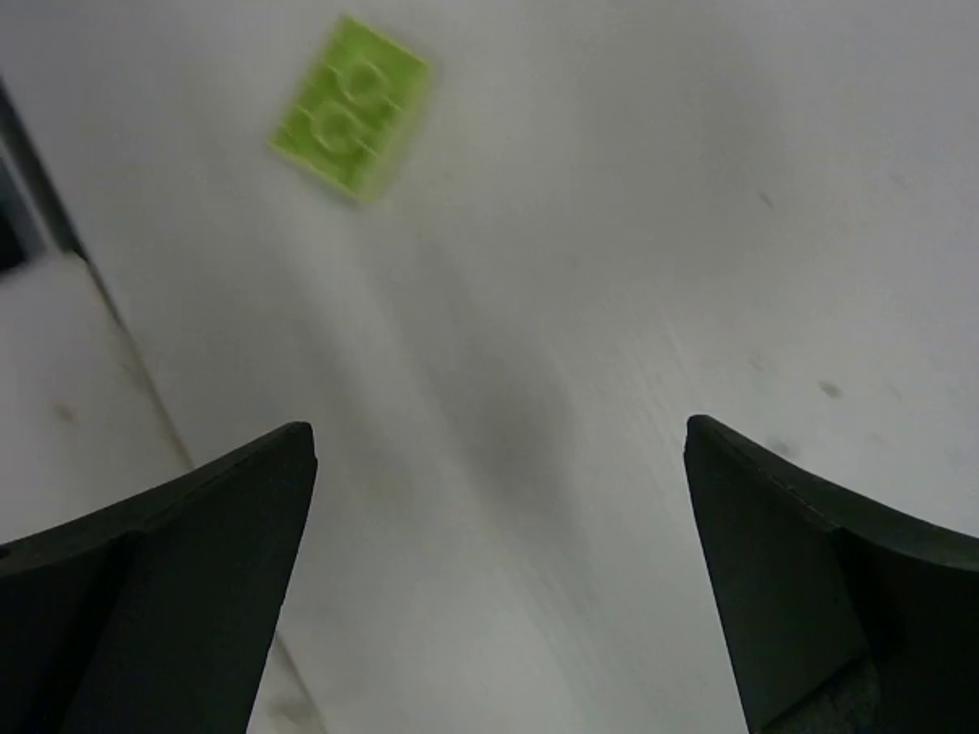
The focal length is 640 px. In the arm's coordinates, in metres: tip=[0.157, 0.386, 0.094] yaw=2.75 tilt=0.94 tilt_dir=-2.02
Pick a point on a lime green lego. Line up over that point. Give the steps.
Lime green lego: at (362, 93)
Where the gripper would land: (491, 419)
Error right in the picture: about -0.041 m
Error up in the picture: about 0.107 m
Picture right, in the arm's axes = (cos(yaw), sin(yaw)) = (cos(2.75), sin(2.75)) = (-0.924, 0.382)
Picture up, in the arm's axes = (-sin(yaw), cos(yaw)) = (-0.382, -0.924)
Move = error right * picture right + error up * picture up = -0.041 * (-0.924, 0.382) + 0.107 * (-0.382, -0.924) = (-0.003, -0.115) m
Goal = tip + move = (0.157, 0.386) + (-0.003, -0.115) = (0.154, 0.271) m
Distance to move = sqrt((-0.003)^2 + (-0.115)^2) = 0.115 m
Lined up before moving (within 0.02 m)? 0.115 >= 0.02, so no
